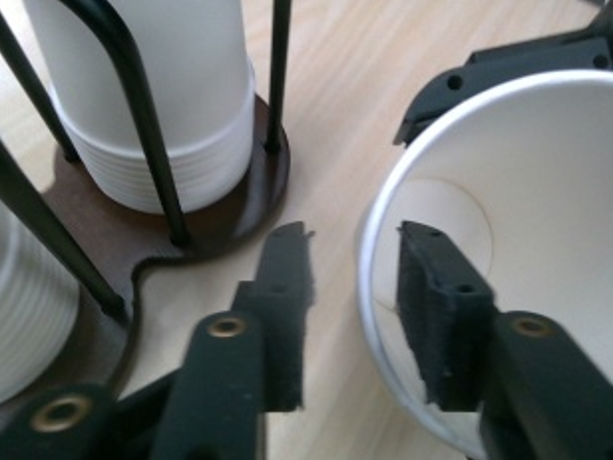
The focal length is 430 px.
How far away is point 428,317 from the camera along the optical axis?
0.08 meters

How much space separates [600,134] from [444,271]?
0.161 feet

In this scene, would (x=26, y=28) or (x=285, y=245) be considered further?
(x=26, y=28)

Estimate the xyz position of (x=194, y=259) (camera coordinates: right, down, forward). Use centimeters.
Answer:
(-4.9, 1.3, 18.9)

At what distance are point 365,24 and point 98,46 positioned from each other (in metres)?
0.21

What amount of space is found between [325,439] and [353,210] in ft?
0.35

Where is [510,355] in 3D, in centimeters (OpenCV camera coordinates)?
(2.9, 1.8, 6.2)

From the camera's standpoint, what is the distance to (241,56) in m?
0.15

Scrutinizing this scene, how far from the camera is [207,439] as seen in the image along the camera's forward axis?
0.05 meters

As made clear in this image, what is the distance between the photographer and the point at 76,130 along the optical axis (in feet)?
0.50

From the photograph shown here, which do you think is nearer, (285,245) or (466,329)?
(466,329)

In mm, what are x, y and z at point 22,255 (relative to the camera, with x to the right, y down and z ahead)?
(-83, 8, 125)

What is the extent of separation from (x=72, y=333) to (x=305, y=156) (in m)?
0.14

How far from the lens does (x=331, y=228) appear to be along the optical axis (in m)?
0.21

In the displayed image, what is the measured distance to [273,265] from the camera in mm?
89

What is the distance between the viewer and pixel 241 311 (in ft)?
0.25

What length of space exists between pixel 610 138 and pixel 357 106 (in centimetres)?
16.8

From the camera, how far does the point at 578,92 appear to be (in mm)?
79

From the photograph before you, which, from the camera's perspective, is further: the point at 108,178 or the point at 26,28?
the point at 26,28

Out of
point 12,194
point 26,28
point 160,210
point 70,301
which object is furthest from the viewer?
point 26,28

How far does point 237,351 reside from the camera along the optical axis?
0.213 feet

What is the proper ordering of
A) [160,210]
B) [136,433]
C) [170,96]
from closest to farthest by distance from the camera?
[136,433] → [170,96] → [160,210]
